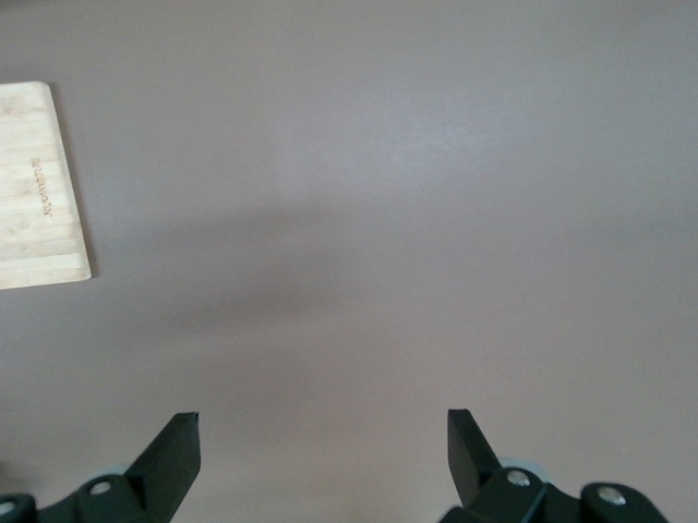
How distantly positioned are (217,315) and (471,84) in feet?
1.428

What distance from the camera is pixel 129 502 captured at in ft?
0.321

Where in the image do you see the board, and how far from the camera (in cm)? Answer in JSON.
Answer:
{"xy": [38, 185], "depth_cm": 50.8}

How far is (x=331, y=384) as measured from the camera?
58.1 cm

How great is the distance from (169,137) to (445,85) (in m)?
0.343

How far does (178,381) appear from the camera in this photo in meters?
0.576

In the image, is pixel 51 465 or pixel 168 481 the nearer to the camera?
pixel 168 481

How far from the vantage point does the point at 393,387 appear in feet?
1.918

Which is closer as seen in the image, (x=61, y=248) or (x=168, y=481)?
(x=168, y=481)

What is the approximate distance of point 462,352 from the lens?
0.577m

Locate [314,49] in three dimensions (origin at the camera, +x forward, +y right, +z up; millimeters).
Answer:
(499, -44, 254)

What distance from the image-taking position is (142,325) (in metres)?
0.559

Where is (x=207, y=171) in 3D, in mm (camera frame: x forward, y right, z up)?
(523, -179, 114)

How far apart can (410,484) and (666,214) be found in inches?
20.15

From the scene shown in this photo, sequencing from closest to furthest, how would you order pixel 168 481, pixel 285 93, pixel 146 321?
pixel 168 481
pixel 285 93
pixel 146 321

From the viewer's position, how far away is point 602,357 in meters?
0.584

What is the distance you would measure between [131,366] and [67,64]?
386 mm

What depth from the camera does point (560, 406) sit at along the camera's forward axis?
59.7 centimetres
